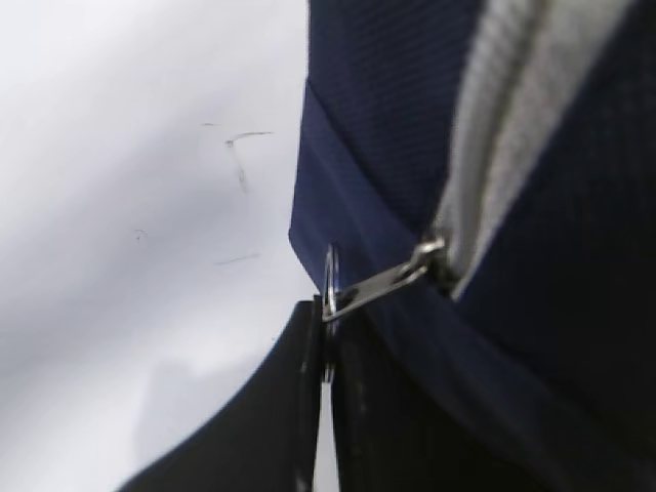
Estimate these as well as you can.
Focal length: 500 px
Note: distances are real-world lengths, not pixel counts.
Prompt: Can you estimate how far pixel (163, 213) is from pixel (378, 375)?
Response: 13.8 centimeters

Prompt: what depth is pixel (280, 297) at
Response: 18.0 centimeters

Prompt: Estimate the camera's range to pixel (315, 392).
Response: 8.6 centimeters

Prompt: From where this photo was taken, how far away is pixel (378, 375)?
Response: 8.4 centimeters

